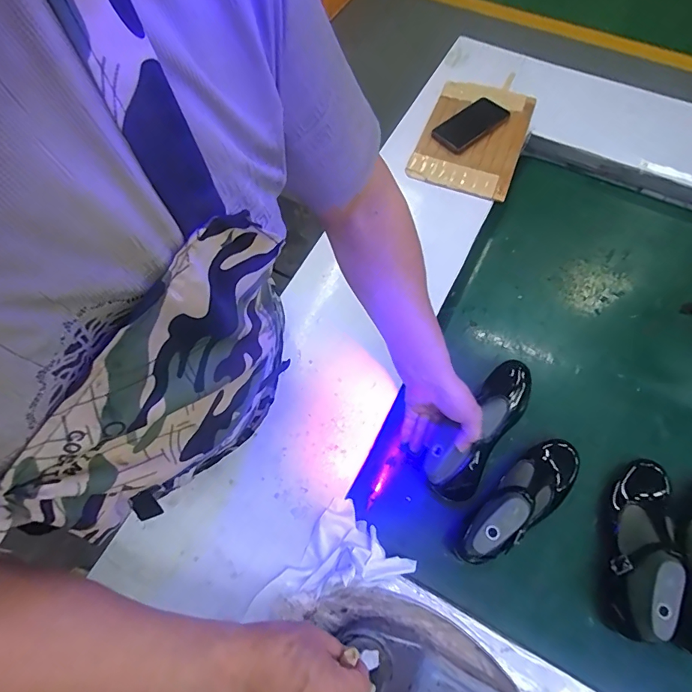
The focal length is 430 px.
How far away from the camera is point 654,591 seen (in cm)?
50.6

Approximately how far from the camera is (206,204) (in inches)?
8.80

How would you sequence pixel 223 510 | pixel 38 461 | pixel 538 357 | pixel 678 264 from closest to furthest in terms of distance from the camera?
pixel 38 461 < pixel 223 510 < pixel 538 357 < pixel 678 264

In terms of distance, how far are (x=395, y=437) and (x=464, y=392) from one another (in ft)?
0.536

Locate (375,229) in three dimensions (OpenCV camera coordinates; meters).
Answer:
(0.029, -0.116, 0.424)

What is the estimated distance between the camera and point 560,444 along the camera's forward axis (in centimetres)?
64.4

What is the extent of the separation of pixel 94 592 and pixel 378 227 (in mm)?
401

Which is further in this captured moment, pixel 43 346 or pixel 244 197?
pixel 244 197

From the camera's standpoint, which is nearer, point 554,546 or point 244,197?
point 244,197

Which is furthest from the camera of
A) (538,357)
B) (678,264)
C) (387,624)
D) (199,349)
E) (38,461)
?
(678,264)

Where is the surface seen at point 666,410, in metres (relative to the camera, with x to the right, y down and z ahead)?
(0.510, 0.102, 0.682)

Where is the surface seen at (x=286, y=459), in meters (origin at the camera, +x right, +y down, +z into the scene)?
(-0.083, 0.159, 0.615)

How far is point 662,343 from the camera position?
746mm

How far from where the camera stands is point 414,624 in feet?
1.708

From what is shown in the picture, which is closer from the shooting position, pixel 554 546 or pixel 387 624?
pixel 387 624

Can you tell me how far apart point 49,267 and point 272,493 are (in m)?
0.478

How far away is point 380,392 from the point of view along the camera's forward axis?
65.4 centimetres

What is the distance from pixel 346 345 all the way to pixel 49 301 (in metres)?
0.518

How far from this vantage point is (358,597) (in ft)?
1.738

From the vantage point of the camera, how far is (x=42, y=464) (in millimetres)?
231

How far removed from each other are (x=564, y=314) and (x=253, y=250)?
672 mm

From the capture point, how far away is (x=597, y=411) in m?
0.689

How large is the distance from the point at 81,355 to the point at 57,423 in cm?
3.6
